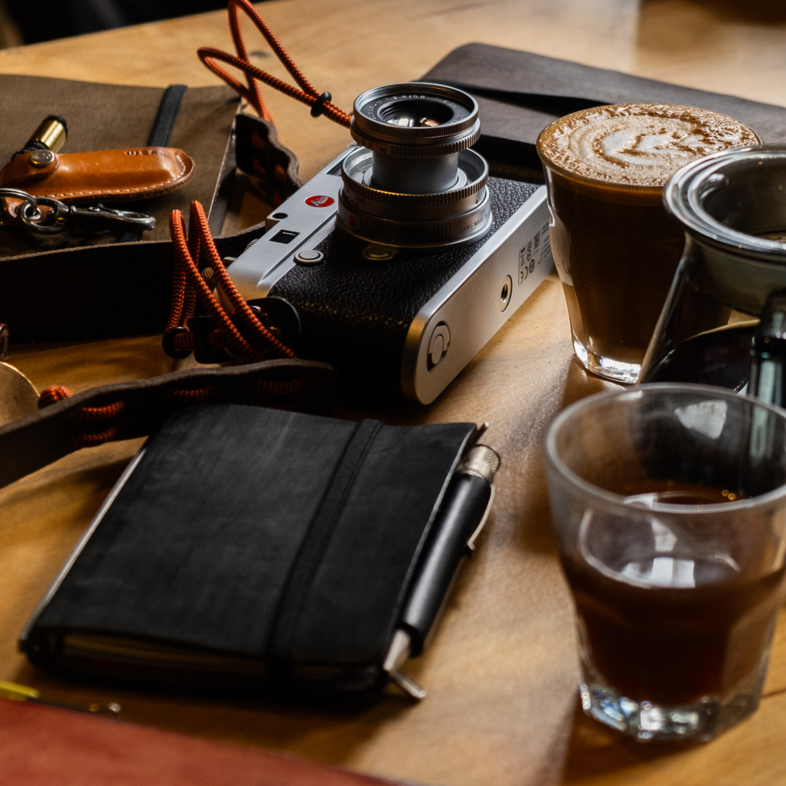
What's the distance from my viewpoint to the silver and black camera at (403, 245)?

18.3 in.

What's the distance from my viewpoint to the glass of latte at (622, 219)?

16.9 in.

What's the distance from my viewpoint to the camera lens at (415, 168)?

18.1 in.

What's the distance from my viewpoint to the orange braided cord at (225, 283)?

17.7 in.

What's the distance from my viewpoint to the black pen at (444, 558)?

14.9 in.

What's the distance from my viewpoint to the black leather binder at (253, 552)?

14.6 in.

